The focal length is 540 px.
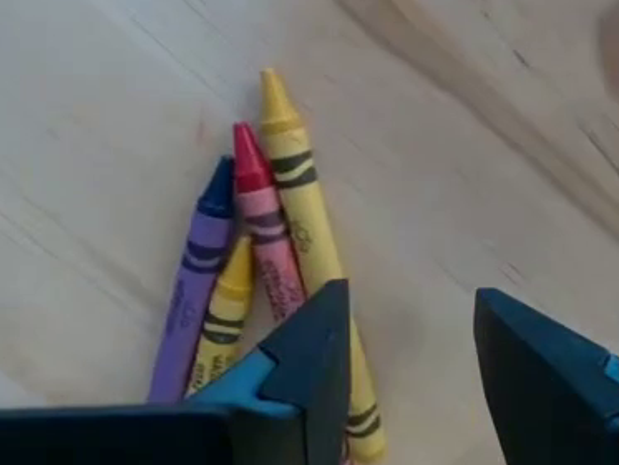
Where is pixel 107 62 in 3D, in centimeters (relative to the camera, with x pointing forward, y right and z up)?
(11.6, -4.2, 3.5)

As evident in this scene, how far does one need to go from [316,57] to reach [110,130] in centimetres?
4.8

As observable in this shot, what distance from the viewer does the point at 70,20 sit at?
115 mm

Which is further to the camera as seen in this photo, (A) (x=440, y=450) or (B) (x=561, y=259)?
(A) (x=440, y=450)

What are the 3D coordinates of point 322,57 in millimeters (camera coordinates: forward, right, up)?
(108, 3, 35)

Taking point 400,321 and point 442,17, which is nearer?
point 442,17

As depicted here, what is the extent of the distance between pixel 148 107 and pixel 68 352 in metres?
0.066

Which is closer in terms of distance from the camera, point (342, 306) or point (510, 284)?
point (342, 306)

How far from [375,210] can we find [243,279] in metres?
0.033

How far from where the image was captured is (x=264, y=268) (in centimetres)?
12.0

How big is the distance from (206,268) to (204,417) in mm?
85

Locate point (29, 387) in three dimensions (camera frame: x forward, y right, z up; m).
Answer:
(0.146, -0.070, -0.039)

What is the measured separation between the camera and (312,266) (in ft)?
0.385

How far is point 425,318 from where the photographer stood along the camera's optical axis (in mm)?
122

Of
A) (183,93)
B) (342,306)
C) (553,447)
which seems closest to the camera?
(553,447)

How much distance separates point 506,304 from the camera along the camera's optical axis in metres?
0.093

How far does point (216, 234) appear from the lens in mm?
118

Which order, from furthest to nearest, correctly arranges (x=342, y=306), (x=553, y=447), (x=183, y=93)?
1. (x=183, y=93)
2. (x=342, y=306)
3. (x=553, y=447)

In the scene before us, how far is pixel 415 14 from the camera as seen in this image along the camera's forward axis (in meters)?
0.102

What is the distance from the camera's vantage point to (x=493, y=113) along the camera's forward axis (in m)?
0.105

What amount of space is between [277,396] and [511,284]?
7.1 centimetres

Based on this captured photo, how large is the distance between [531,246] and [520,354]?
0.040 m

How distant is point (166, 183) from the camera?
12.2 cm
